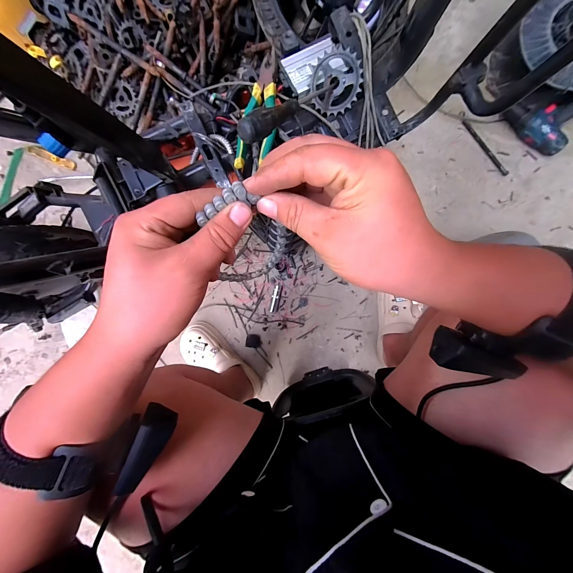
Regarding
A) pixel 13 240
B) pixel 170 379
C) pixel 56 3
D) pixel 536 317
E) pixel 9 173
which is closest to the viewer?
pixel 536 317

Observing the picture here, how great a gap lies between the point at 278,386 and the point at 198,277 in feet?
2.25

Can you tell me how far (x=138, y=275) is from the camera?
15.8 centimetres

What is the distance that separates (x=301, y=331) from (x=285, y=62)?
62.1cm

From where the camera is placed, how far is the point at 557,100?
68.6 centimetres

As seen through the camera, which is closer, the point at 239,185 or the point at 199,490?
the point at 239,185

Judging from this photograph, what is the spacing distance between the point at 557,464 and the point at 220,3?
1052 millimetres

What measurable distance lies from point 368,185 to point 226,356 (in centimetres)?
66.2

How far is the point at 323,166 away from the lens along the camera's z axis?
14.5 centimetres

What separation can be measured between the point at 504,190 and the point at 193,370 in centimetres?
96.8

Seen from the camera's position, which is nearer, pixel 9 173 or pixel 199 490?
pixel 199 490

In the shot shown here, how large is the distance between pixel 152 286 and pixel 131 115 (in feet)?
2.76

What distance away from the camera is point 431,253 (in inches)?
5.96

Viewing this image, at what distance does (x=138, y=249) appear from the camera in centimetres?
16.0

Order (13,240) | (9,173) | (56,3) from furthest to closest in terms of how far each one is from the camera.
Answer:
(9,173), (56,3), (13,240)

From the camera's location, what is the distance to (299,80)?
436 millimetres

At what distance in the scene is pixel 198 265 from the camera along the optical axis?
166 millimetres

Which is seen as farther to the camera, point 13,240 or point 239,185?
point 13,240

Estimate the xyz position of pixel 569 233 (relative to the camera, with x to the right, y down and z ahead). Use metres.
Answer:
(0.869, -0.164, 0.776)

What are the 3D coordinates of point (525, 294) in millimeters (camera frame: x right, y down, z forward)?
(148, 5, 156)

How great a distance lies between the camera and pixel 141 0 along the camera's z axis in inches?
25.34

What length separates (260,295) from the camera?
0.76 metres

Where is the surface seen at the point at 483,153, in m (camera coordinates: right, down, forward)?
(0.586, -0.396, 0.752)
